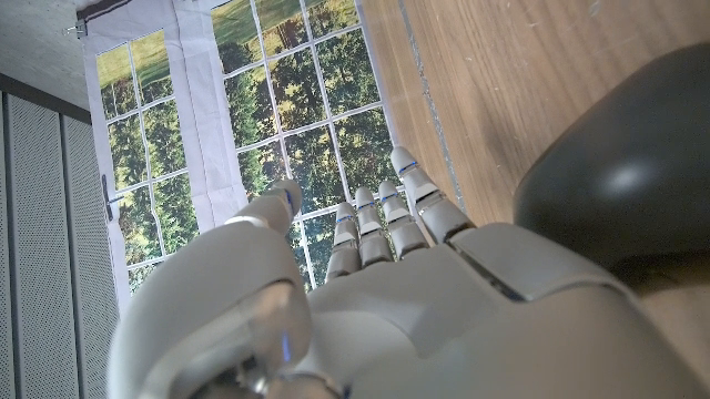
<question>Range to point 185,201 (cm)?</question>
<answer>Around 65 centimetres.</answer>
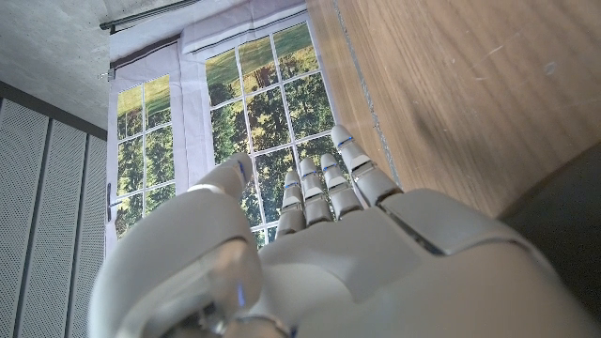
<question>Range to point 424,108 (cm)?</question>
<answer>Around 18 centimetres.</answer>
